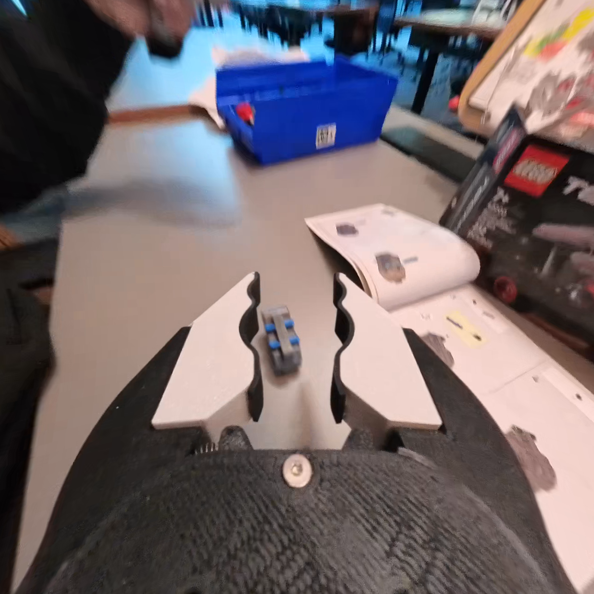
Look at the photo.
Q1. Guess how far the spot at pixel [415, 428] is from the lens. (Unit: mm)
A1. 62

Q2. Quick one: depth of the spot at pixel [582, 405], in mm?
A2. 200

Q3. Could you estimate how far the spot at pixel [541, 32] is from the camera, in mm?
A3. 285

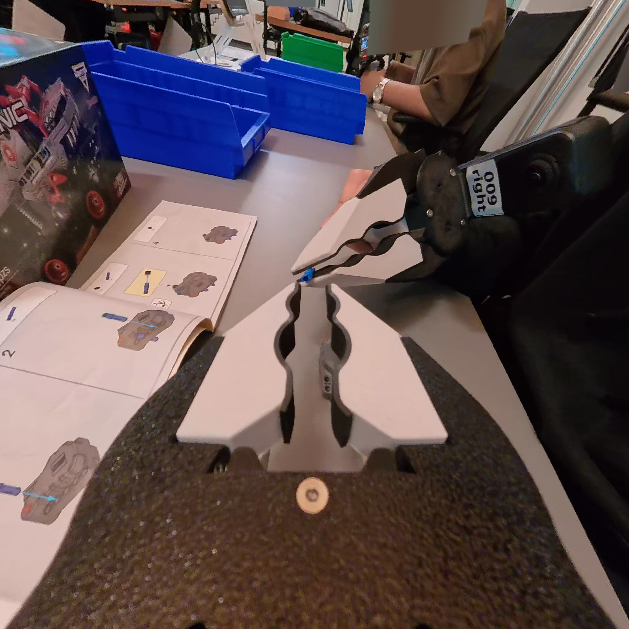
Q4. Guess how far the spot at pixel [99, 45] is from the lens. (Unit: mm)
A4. 445

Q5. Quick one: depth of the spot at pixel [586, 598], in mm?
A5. 42

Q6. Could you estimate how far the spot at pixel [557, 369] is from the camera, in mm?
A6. 235

